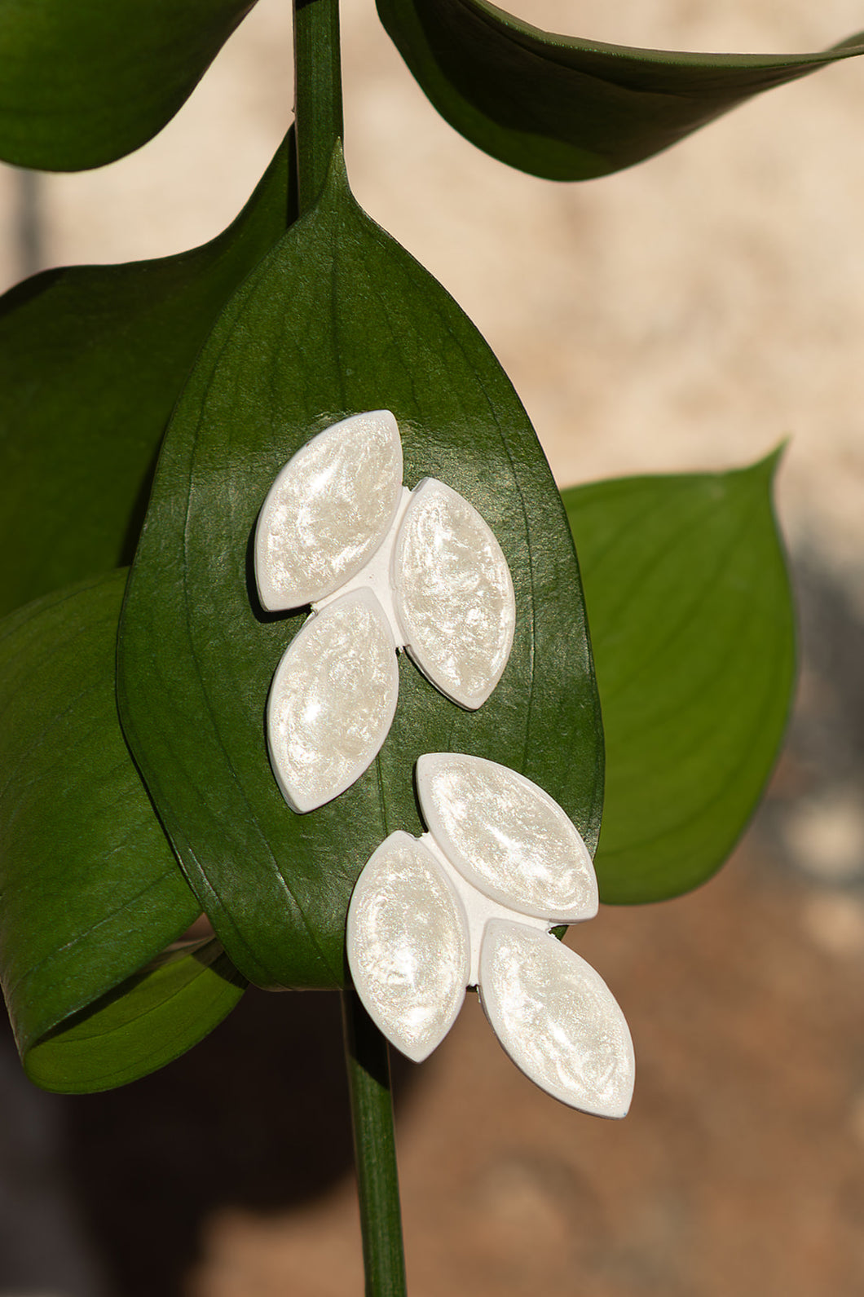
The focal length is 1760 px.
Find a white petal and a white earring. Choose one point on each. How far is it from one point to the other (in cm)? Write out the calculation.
White petal: pixel (453, 594), depth ~ 17.2 cm
White earring: pixel (371, 601), depth ~ 17.0 cm
Offset in the image plane ~ 0.8 cm
Depth offset = 17.2 - 17.0 = 0.2 cm
Distance = sqrt(offset in the image plane**2 + depth offset**2) = sqrt(0.8**2 + 0.2**2) = 0.8 cm
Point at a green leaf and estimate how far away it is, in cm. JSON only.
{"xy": [228, 646], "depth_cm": 17.0}
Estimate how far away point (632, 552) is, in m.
0.249
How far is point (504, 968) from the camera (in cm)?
16.7
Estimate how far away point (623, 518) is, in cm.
25.0
